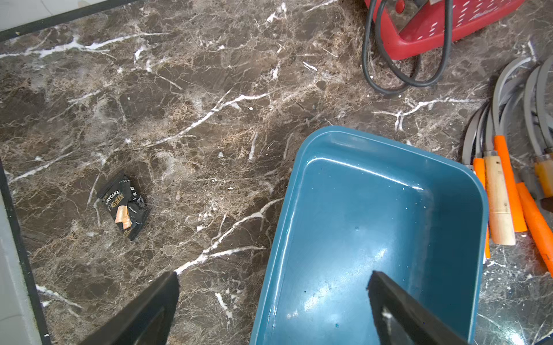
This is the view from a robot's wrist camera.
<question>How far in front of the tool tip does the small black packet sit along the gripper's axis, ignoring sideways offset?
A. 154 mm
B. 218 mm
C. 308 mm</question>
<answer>A</answer>
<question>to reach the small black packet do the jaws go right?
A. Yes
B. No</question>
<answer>B</answer>
